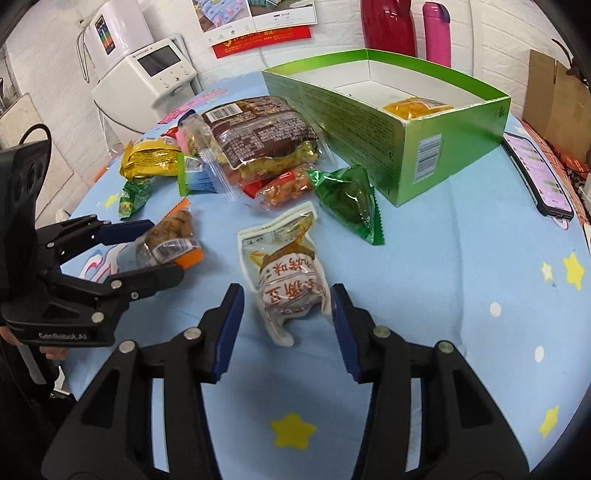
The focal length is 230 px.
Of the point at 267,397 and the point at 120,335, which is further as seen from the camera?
the point at 120,335

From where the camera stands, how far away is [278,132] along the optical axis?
16.6cm

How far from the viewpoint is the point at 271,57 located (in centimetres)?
57.3

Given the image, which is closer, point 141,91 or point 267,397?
point 267,397

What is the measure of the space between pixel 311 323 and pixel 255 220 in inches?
3.68

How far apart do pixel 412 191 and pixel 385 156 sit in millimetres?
37

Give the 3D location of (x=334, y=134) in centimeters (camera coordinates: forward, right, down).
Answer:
(18.9, 4.5, -8.9)

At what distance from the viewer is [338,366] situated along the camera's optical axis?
102mm

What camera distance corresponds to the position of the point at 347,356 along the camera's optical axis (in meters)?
0.076

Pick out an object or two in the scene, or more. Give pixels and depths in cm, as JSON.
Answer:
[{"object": "screen", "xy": [159, 60], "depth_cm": 53.1}]

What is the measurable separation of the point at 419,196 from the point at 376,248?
0.204 ft

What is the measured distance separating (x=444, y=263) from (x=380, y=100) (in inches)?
10.48

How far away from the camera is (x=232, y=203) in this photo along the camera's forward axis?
0.201 meters

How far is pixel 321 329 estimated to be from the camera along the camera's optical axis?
0.383 feet

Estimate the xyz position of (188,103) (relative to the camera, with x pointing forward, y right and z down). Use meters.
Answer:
(0.580, -0.301, -0.403)

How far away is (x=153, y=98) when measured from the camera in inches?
22.27

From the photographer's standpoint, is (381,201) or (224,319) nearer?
(224,319)

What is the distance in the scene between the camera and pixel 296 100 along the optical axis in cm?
22.7
